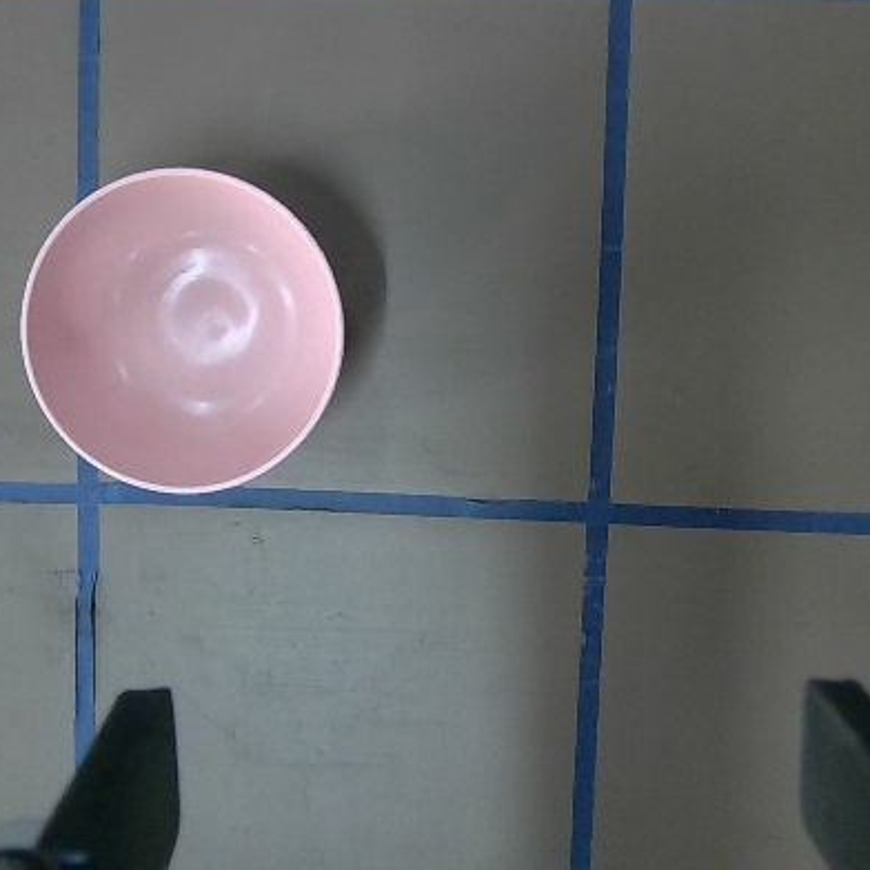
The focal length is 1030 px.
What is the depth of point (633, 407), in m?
0.471
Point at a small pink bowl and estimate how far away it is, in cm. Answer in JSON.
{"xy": [180, 316], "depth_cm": 47.0}
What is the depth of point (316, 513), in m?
0.484
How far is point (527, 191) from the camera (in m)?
0.466
